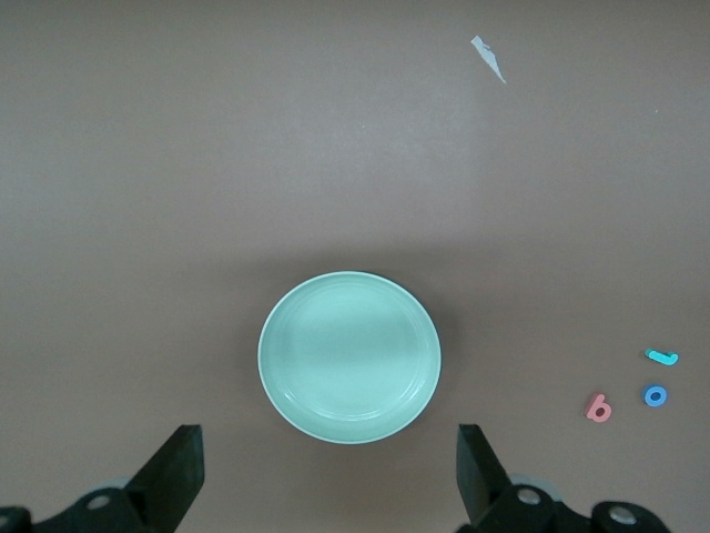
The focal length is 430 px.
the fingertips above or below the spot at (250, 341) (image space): below
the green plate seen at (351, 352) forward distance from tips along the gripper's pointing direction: 12 inches
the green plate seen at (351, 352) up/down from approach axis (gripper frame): down: 2 inches
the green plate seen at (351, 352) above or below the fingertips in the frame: above
